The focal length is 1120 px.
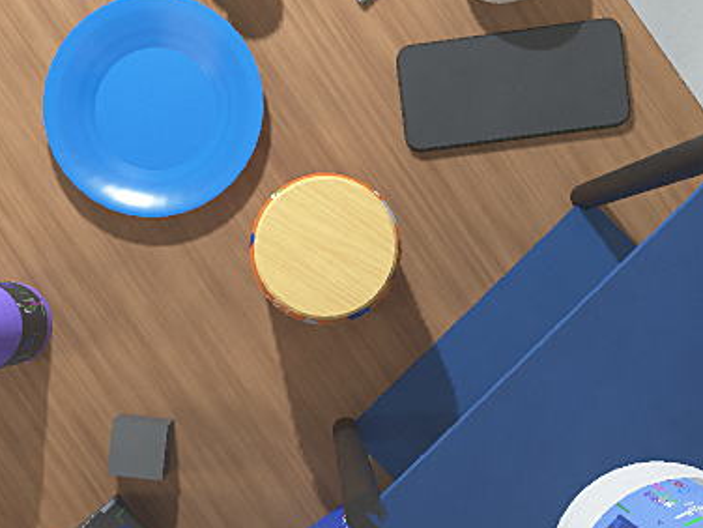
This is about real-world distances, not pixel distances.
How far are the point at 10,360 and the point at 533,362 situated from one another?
0.352 metres

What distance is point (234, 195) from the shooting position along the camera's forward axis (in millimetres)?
755

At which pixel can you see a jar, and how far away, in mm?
[326, 249], 642 mm

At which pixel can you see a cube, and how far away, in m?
(141, 446), 0.712 m

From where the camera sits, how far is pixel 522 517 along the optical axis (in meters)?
0.466

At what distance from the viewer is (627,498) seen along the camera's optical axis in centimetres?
42.3

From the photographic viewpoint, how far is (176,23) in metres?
0.744

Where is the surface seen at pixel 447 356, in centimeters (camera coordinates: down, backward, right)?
(6.2, -74.9, 6.3)

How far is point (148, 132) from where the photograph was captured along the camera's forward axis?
2.462 ft

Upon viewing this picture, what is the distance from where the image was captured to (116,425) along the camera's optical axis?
0.712 m

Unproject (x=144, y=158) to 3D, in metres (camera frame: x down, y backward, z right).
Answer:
(-0.072, -0.750, -0.140)

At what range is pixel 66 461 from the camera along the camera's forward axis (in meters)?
0.746

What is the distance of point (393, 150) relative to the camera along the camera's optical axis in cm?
76.0
